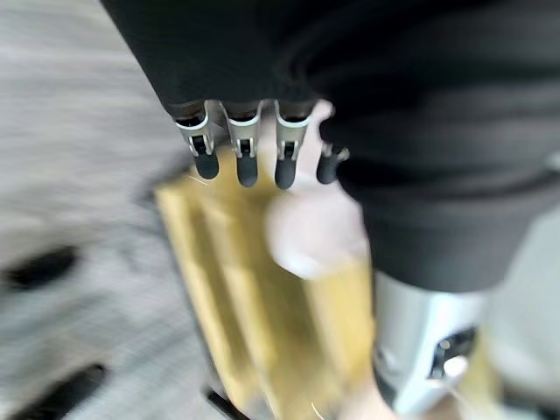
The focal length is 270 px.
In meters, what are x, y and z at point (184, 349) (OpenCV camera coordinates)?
(-0.247, 0.295, 0.660)

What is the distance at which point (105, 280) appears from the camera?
0.568m

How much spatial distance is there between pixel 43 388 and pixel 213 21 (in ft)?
2.264

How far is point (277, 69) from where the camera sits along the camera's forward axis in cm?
6.3

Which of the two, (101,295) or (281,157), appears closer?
(281,157)

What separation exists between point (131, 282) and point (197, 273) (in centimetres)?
14.6

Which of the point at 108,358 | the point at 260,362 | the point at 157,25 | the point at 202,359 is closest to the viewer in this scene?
the point at 157,25

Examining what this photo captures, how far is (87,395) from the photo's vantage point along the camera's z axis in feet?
1.711

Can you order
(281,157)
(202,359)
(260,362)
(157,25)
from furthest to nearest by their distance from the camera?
(202,359), (260,362), (281,157), (157,25)

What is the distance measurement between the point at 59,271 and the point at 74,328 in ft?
0.372

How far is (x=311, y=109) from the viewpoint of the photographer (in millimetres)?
118

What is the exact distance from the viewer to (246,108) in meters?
0.127

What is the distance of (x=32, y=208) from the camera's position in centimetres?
50.5

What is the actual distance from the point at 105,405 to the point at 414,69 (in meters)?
0.737

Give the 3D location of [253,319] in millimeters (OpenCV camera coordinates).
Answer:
(-57, 158, 464)

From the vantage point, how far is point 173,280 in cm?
66.0

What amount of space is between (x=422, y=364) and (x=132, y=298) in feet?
2.175

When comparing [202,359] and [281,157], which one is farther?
[202,359]

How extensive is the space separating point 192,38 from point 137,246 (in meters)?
0.644

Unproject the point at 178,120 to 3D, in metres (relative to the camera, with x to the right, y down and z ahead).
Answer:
(-0.055, -0.054, 0.139)

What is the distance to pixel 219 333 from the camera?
617 millimetres

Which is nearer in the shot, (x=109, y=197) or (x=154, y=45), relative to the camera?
(x=154, y=45)

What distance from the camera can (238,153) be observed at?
0.162 meters
